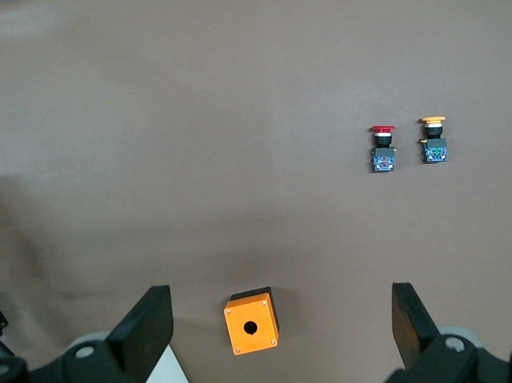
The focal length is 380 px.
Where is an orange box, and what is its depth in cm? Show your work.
Pixel: (251, 319)
Edges: (227, 326), (275, 316)
Size in pixels = sqrt((275 - 227)^2 + (326 - 316)^2) = 49 px
True size: about 7.9 cm
Depth = focal length * true size / size in pixels = 380 * 7.9 / 49 = 61.3 cm
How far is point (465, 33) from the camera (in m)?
0.650
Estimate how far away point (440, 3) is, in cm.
65.0
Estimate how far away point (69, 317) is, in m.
0.657
